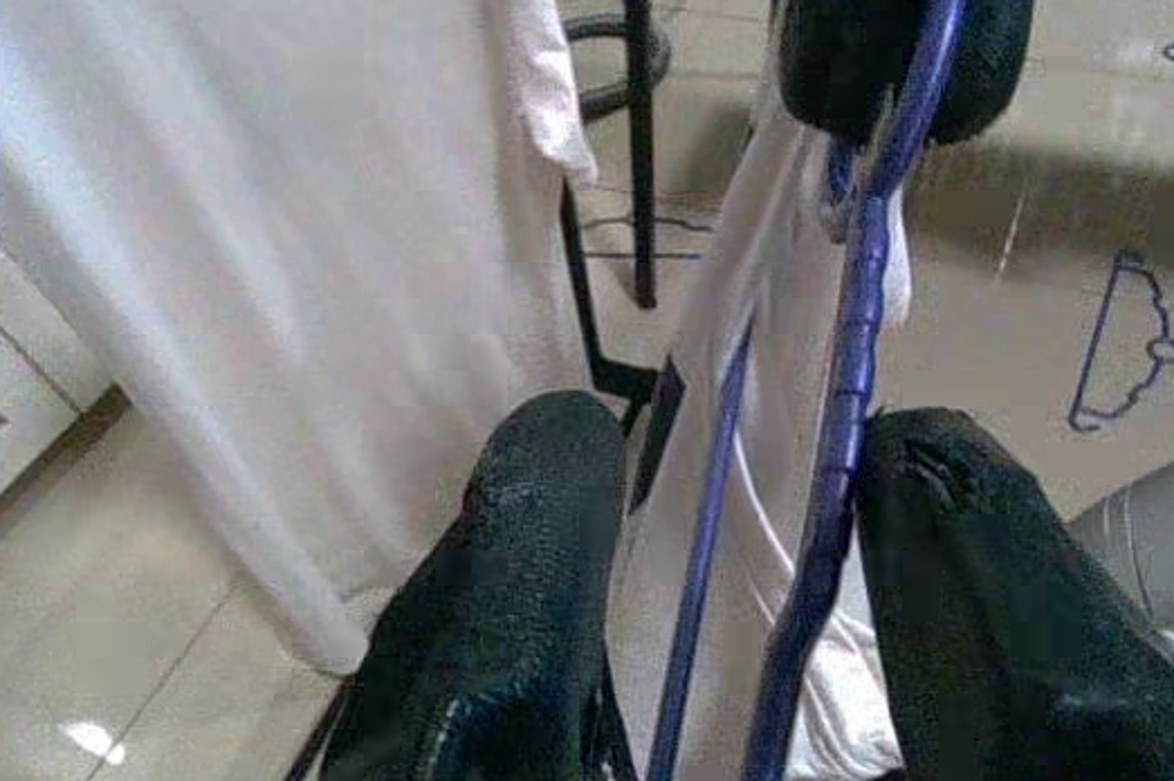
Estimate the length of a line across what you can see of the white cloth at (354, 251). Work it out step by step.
Real size ≈ 37.0 cm
Endpoints: (10, 251), (557, 251)
Size in the image = 557 − 10 = 547 px
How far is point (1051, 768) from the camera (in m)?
0.062
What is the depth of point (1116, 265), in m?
1.262
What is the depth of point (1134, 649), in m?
0.063
